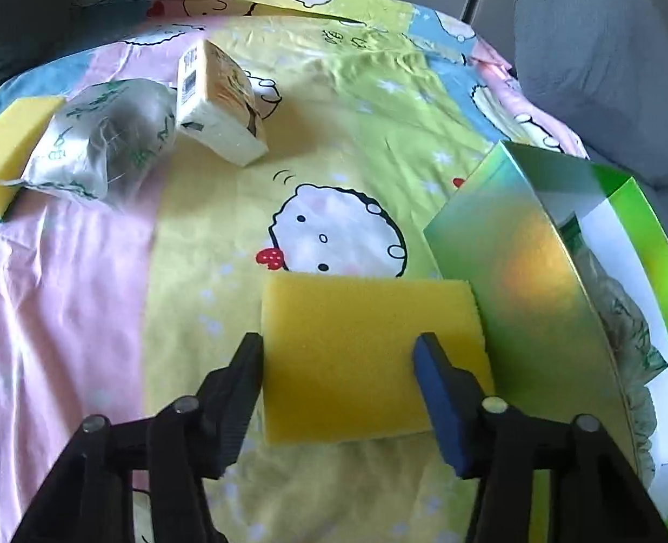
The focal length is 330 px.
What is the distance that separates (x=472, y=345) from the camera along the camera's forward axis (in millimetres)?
134

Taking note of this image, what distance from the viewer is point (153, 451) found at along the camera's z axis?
0.187ft

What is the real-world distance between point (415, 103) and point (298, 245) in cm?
19.6

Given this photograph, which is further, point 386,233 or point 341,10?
point 341,10

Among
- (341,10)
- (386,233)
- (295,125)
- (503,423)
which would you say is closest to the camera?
(503,423)

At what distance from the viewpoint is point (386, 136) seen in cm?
23.0

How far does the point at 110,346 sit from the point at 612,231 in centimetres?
37.4

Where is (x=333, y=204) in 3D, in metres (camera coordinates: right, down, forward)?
(0.000, -0.038, 0.185)

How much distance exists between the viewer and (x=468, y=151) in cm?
24.9

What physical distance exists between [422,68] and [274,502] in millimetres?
410

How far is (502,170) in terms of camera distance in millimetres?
122

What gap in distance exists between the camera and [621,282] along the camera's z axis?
218 mm

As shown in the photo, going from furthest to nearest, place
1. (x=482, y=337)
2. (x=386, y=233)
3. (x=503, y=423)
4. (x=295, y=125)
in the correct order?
(x=295, y=125) → (x=386, y=233) → (x=482, y=337) → (x=503, y=423)

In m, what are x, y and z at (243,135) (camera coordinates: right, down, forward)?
(-0.049, -0.073, 0.164)

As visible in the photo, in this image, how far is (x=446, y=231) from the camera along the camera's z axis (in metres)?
0.165

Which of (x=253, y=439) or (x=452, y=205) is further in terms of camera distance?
(x=452, y=205)

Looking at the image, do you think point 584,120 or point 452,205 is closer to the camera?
point 452,205

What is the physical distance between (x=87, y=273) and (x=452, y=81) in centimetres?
39.3

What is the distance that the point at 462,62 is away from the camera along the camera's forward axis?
40.8 centimetres

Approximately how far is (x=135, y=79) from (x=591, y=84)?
20.43 inches

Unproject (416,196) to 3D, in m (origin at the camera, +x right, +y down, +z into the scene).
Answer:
(0.053, -0.048, 0.206)

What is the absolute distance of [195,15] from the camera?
33.0 centimetres

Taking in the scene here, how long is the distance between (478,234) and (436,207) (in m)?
0.067
